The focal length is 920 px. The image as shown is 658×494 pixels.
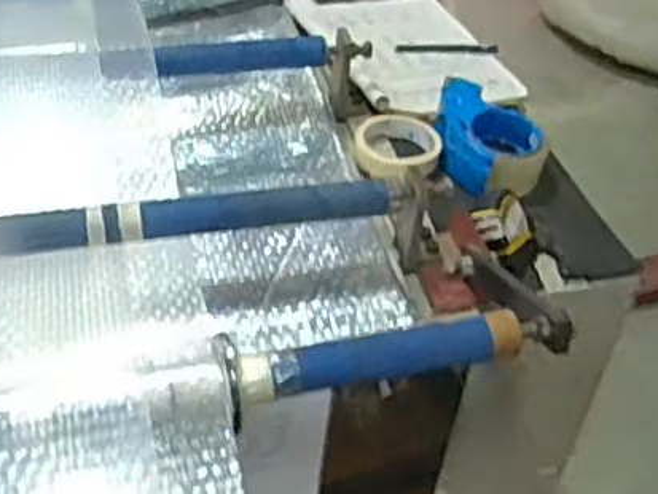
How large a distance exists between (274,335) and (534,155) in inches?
14.68

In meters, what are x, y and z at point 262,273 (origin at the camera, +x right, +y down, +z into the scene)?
(-0.064, 0.025, 0.877)

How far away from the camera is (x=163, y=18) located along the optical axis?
4.163 ft

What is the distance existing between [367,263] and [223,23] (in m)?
0.512

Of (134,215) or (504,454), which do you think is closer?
(134,215)

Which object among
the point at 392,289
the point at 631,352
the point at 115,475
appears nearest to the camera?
the point at 115,475

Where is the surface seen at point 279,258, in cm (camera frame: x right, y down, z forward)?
(-4.8, 1.2, 89.0)

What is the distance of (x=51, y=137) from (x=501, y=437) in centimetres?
59.2

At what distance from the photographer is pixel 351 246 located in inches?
35.80

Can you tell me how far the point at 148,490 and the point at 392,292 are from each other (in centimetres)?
32.7

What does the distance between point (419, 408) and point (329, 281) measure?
0.555 ft

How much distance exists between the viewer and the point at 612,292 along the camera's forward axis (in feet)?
3.169

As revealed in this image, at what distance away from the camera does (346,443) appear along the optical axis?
3.122ft

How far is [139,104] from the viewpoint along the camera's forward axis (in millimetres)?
928

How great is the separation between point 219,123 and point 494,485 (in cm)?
54.3

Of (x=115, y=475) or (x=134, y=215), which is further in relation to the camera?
(x=134, y=215)

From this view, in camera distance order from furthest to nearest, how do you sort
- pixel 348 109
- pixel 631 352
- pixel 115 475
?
pixel 631 352 → pixel 348 109 → pixel 115 475

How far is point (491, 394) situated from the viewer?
3.191ft

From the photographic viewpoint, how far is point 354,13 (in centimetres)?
124.7

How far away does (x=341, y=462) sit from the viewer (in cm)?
97.1

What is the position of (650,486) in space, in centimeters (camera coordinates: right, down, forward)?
(65.1, 48.6, 190.3)

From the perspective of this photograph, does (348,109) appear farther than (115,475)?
Yes

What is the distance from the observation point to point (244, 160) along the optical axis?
1009mm
